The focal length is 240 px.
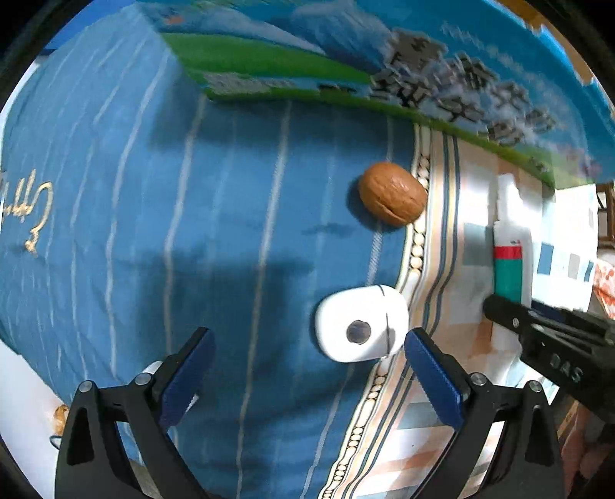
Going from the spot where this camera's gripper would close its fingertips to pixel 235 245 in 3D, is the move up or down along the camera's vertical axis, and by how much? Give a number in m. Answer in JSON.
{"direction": "up", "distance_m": 0.043}

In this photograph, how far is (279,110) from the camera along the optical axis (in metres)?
0.122

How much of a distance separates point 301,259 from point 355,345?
2.14 inches

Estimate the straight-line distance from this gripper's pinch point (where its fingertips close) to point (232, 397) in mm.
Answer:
75

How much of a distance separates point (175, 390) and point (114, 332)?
126mm

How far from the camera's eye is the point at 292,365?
130 mm

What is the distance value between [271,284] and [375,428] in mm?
127

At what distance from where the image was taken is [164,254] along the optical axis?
0.417ft

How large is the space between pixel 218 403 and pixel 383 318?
0.401 feet

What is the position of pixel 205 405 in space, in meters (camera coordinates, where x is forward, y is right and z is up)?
(0.132, -0.073, -0.103)

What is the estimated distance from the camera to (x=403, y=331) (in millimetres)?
120

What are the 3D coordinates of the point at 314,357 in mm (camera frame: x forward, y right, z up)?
(129, 4, -57)

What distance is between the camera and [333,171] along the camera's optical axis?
0.124 meters

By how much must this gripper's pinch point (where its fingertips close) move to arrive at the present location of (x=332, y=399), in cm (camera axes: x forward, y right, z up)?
(0.0, 1.5, -5.3)

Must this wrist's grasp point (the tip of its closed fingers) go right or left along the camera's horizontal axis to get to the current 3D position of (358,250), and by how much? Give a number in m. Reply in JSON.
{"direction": "right", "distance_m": 0.027}

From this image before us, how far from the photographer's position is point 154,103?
0.121 meters

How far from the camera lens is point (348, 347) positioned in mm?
117

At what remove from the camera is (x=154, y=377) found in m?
0.062

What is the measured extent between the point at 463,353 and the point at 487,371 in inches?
1.56

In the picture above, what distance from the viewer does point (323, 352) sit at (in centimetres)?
12.9

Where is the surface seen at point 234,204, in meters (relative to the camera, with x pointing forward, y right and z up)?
(0.125, -0.041, 0.031)

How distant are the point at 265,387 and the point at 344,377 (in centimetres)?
5.0
